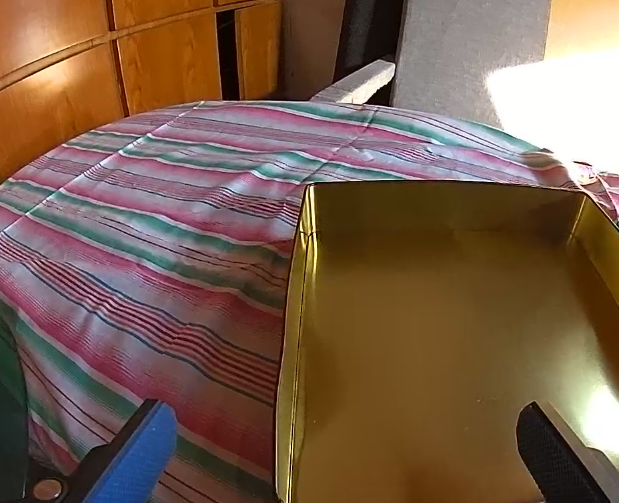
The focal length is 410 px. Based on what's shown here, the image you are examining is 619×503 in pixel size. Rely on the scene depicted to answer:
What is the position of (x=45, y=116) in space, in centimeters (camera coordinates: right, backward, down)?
(-52.5, -65.5, -27.3)

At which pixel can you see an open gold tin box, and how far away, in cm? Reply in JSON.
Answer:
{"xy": [449, 349], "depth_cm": 26.7}

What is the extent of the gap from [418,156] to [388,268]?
22.6 centimetres

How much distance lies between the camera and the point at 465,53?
35.79 inches

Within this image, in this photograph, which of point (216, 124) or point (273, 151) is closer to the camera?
point (273, 151)

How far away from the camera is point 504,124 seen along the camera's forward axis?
3.097 ft

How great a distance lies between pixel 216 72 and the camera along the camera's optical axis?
111.5 cm

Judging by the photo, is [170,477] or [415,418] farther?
[415,418]

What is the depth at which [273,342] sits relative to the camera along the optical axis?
0.926 feet

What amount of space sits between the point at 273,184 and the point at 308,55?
109.9cm

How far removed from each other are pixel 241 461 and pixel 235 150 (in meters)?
0.427

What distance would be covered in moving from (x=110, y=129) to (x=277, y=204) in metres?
0.457

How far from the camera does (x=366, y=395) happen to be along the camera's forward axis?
0.243 m

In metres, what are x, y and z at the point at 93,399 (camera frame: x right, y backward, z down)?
(-0.152, -0.243, 0.099)

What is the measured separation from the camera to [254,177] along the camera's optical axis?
479 millimetres

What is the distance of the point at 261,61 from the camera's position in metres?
1.245

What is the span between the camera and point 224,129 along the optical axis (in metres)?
0.610

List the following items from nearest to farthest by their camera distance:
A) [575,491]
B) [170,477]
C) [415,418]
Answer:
[575,491] → [170,477] → [415,418]
